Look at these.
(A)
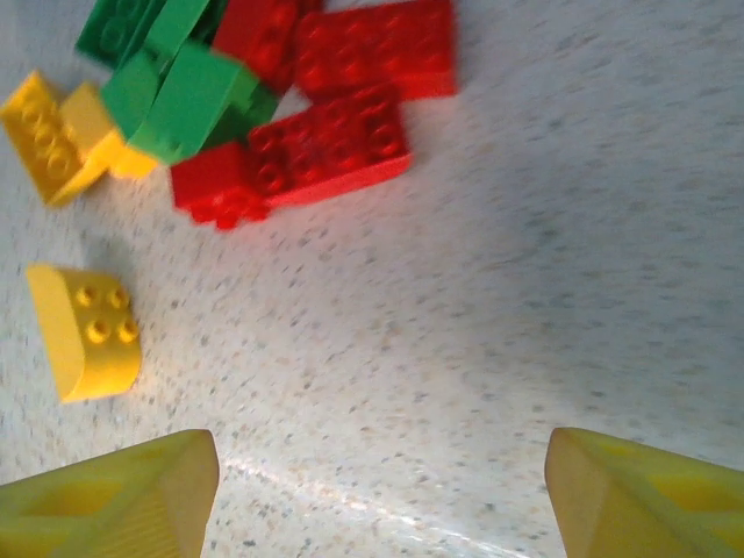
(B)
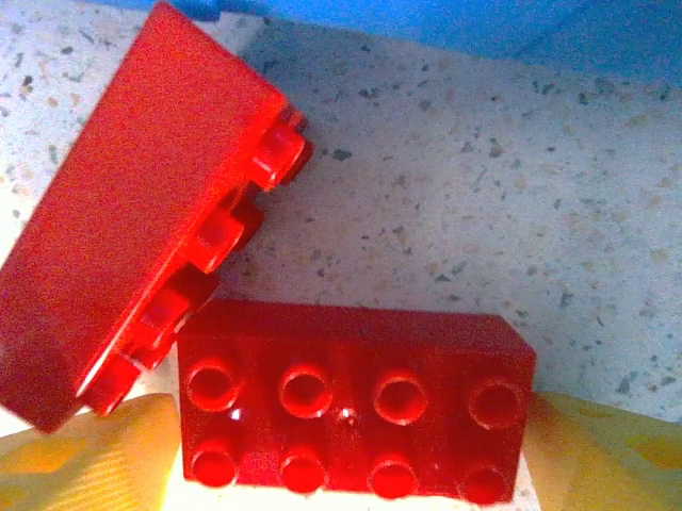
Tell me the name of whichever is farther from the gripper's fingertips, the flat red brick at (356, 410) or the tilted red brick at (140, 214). tilted red brick
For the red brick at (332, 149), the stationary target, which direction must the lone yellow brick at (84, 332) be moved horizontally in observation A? right
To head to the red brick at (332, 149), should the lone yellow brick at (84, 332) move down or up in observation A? up
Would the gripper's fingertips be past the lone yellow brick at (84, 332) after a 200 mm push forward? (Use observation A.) Yep.
